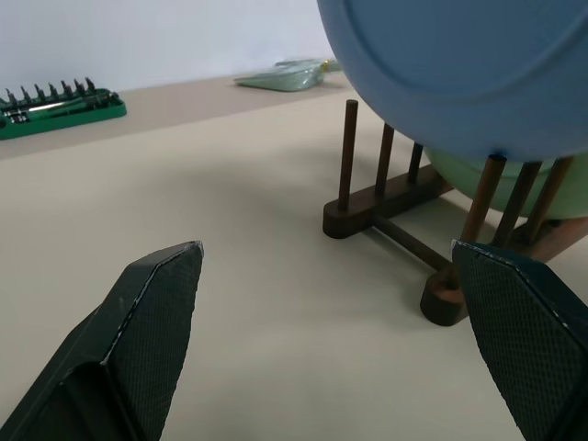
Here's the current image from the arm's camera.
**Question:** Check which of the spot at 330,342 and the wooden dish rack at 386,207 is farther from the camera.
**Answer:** It's the wooden dish rack at 386,207.

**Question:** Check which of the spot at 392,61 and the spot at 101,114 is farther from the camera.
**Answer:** It's the spot at 101,114.

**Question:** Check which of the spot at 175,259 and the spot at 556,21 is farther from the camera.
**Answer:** It's the spot at 556,21.

